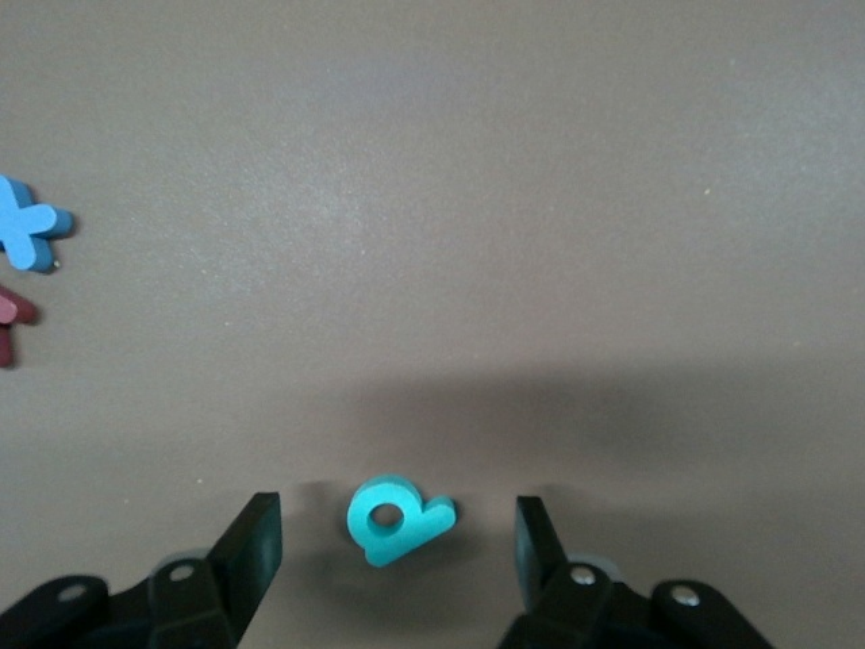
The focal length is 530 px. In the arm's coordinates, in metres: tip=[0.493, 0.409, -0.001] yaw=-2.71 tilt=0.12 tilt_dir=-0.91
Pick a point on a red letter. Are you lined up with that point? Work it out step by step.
Red letter: at (7, 310)
Spot straight below the gripper: (402, 514)
Gap right in the image ≈ -0.127 m
Gap up in the image ≈ 0.066 m
Image right, in the arm's axes = (cos(yaw), sin(yaw)) = (cos(-2.71), sin(-2.71)) = (-0.908, -0.418)
Image up, in the arm's axes = (-sin(yaw), cos(yaw)) = (0.418, -0.908)
Move = gap right * image right + gap up * image up = -0.127 * (-0.908, -0.418) + 0.066 * (0.418, -0.908) = (0.143, -0.007) m
Target = tip + move = (0.493, 0.409) + (0.143, -0.007) = (0.636, 0.402) m
Distance to move = sqrt(0.143^2 + (-0.007)^2) = 0.143 m
Lined up (within 0.02 m)? 0.143 >= 0.02, so no
